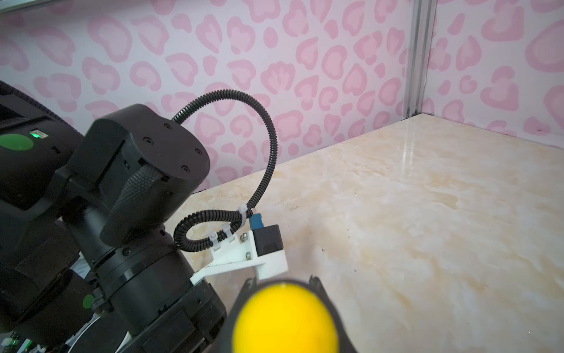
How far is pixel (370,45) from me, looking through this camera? The z-distance from the camera to pixel (370,45) is 0.506 m.
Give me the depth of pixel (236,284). Pixel (236,284) lies at roughly 0.255 m from the camera.
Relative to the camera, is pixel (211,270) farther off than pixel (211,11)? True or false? False
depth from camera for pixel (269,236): Seen from the camera, pixel (269,236) lies at a depth of 0.203 m.
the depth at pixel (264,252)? As far as I can tell, pixel (264,252) is 0.195 m from the camera.
